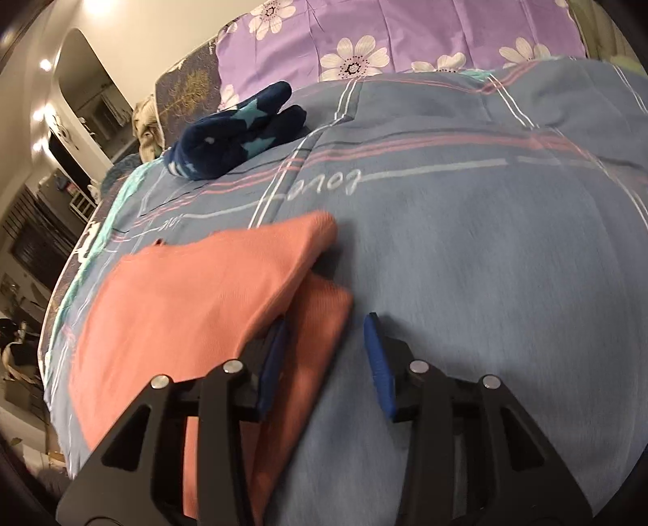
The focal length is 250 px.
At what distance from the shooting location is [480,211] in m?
0.121

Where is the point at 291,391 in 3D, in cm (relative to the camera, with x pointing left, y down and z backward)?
(1.5, 6.3, -10.3)

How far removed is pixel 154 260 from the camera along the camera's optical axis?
0.229 meters

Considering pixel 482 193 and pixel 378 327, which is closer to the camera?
pixel 378 327

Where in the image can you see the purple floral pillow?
(405,36)

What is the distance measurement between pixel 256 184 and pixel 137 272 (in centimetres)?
18.1

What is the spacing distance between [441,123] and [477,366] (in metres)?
0.240

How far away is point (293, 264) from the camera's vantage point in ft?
0.435

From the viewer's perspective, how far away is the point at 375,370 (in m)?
0.087

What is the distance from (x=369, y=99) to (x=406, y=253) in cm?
36.7

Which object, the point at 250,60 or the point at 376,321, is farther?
the point at 250,60

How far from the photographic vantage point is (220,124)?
288 millimetres

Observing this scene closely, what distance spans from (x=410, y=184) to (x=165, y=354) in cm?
20.4

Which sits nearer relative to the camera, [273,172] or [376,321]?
[376,321]

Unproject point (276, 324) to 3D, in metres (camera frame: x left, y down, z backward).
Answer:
(0.023, 0.032, -0.113)

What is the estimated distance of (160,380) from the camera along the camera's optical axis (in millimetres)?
66

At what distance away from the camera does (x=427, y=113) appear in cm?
32.3

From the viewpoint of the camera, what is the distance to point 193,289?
0.535 ft
